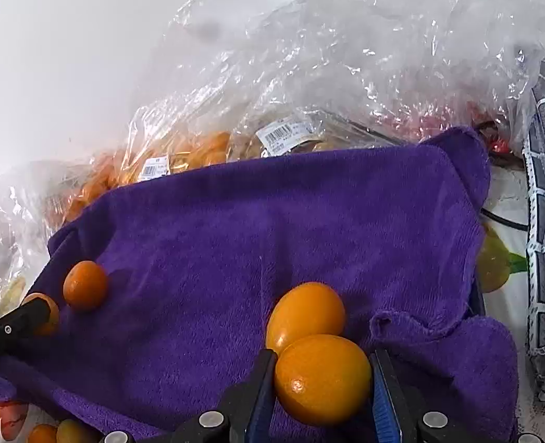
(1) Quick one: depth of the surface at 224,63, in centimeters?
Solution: Approximately 33.9 centimeters.
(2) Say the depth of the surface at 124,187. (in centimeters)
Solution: Approximately 31.1 centimeters.
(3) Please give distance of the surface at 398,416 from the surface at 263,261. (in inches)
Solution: Approximately 5.7 inches.
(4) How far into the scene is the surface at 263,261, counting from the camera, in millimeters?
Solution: Approximately 203 millimeters.
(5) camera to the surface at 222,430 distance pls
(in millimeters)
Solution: Approximately 67 millimeters.
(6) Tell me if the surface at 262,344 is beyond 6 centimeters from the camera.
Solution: Yes.
